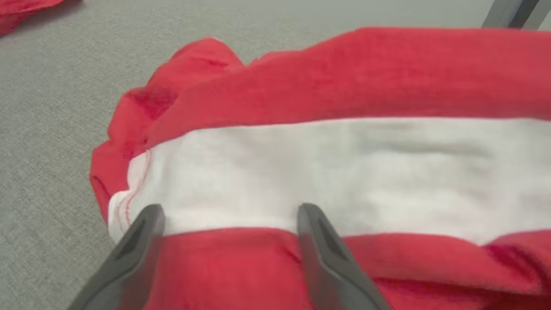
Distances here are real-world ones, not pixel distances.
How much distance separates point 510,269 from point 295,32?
0.896 feet

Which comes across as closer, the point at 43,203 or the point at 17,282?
the point at 17,282

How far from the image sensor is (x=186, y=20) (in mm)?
316

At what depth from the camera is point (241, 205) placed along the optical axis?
0.103m

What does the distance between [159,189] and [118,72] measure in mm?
169

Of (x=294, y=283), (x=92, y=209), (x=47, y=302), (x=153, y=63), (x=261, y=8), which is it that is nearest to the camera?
(x=294, y=283)

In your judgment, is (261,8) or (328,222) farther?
(261,8)

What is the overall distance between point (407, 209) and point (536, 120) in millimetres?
40

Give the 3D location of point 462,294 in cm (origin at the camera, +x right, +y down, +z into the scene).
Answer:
(4.6, 3.5, 8.7)

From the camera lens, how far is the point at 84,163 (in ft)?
0.574

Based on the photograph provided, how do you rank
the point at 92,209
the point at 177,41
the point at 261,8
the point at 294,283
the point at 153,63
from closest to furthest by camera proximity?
the point at 294,283, the point at 92,209, the point at 153,63, the point at 177,41, the point at 261,8

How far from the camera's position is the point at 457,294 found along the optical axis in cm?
8.7

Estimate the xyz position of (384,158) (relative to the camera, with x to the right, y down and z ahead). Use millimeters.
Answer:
(30, 1, 99)

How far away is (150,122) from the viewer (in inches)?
5.89

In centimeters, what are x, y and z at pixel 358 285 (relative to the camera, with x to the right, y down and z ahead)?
(1.8, 2.9, 7.5)

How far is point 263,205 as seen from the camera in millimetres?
103

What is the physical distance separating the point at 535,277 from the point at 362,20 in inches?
25.20

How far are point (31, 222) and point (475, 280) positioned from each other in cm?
18.1

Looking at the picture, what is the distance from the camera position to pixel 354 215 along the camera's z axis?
0.322ft

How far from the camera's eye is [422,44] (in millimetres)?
102

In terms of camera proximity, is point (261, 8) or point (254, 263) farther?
point (261, 8)

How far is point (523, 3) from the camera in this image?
53.2cm

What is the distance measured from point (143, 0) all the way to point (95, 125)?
0.217 metres
